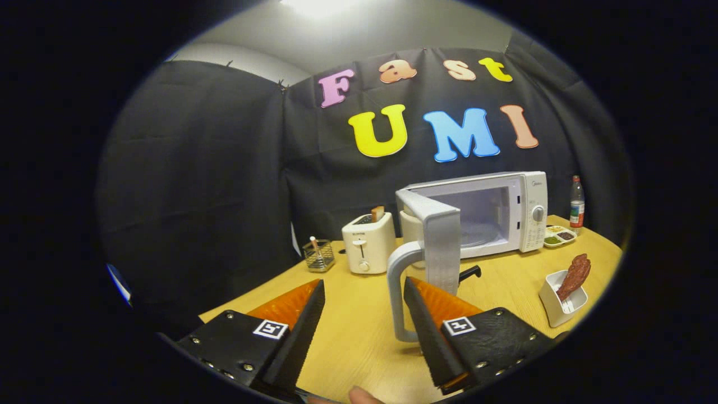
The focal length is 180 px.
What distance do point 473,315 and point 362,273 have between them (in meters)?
0.464

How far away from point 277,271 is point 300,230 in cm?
31.4

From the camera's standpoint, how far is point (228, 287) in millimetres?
614

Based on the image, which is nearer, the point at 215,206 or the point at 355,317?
the point at 355,317

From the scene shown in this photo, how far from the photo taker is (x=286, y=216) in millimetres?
984

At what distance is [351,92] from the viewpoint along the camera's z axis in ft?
2.933

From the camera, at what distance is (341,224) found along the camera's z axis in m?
0.976

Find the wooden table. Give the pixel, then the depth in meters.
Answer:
[359,336], 0.252 meters

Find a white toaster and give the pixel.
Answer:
[368,240]

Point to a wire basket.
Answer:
[318,255]

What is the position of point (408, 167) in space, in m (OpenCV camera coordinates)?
(0.209, -0.228, 0.837)

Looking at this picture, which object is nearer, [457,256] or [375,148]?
[457,256]

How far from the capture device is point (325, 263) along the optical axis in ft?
1.932

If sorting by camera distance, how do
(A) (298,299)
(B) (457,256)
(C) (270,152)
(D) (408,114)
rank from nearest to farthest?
(A) (298,299) → (B) (457,256) → (D) (408,114) → (C) (270,152)

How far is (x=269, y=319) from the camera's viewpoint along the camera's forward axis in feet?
0.246

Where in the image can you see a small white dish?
(561, 306)

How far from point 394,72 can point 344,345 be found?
4.461ft

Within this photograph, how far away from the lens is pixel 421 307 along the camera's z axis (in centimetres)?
9.5

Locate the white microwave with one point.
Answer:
(525, 211)

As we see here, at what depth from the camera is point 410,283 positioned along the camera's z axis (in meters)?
0.131

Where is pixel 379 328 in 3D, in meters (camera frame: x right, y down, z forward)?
(0.027, 0.248, 0.267)

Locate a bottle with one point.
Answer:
(576, 205)

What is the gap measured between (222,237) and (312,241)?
1.613 feet
